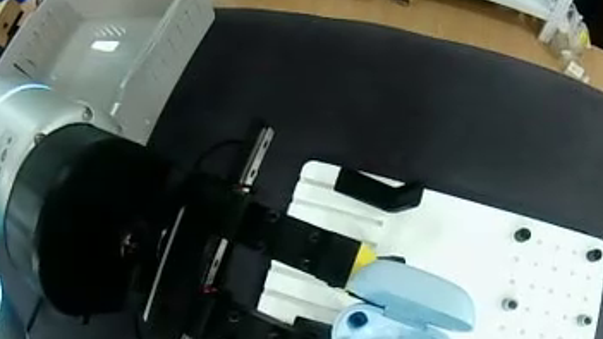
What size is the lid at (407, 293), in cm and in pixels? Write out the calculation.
True size ≈ 4.5 cm
Edges: (353, 276), (474, 316)
Size in pixels = √((474 - 353)² + (316 - 276)²) = 127 px
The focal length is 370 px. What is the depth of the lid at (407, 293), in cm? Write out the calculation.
Distance = focal length · true size / size in pixels = 370 · 4.5 / 127 = 13.1 cm
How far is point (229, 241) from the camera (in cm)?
14.5
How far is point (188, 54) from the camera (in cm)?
34.8
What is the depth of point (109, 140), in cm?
9.9
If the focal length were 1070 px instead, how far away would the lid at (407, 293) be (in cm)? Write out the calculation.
Distance = focal length · true size / size in pixels = 1070 · 4.5 / 127 = 37.9 cm
